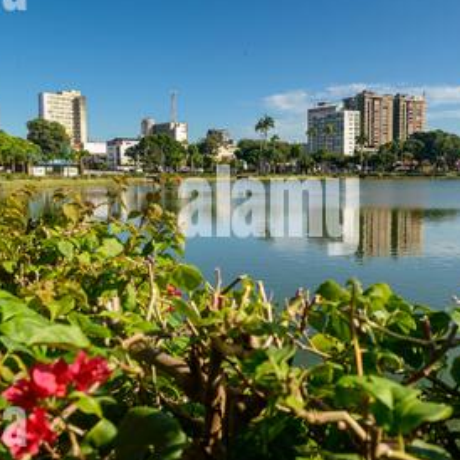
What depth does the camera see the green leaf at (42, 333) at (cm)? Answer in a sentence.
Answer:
Relative to the camera, the green leaf at (42, 333) sits at a depth of 75.4 cm.
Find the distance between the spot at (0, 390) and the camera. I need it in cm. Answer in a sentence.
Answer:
Looking through the camera, the spot at (0, 390) is about 75.3 cm away.
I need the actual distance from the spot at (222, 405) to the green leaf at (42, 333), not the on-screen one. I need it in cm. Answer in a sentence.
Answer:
Measured in 3D, the distance from the spot at (222, 405) to the green leaf at (42, 333) is 17.7 cm.
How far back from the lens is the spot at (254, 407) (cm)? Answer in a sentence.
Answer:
Seen from the camera, the spot at (254, 407) lies at a depth of 77.2 cm.
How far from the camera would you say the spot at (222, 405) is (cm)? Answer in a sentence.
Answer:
The spot at (222, 405) is at a depth of 77.2 cm.
